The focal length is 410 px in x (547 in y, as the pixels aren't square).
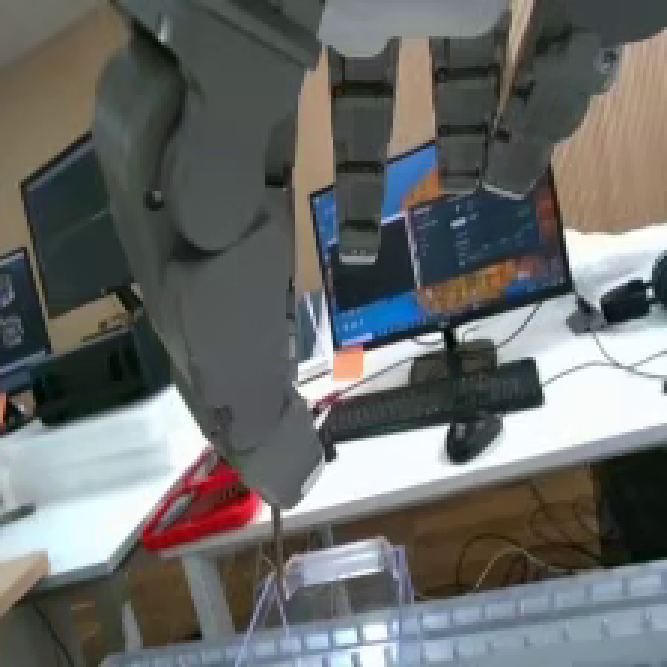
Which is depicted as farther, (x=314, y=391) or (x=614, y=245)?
(x=314, y=391)

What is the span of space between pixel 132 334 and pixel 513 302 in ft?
2.872

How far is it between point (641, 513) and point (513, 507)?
98.2 centimetres

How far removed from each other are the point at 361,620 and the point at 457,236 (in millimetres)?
719

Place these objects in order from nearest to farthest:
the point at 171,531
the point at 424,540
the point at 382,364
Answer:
the point at 171,531 → the point at 382,364 → the point at 424,540

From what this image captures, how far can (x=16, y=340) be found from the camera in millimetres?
1474

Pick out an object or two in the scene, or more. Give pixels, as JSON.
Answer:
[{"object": "clear container", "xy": [337, 558]}]

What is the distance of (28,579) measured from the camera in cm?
68.7

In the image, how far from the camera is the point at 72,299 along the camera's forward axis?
46.62 inches

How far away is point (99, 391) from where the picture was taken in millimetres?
1006

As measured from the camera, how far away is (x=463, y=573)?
1.516 m

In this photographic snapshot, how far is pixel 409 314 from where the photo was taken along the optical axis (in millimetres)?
959

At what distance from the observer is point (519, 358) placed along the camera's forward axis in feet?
2.859

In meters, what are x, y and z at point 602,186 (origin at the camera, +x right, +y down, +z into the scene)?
(1.378, -0.572, 2.105)

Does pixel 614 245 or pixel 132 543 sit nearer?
pixel 132 543

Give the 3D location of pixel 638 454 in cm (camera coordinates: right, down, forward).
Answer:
(68.4, 21.0, 92.0)

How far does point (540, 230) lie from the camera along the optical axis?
0.852 m

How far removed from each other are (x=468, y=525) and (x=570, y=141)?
5.095 feet
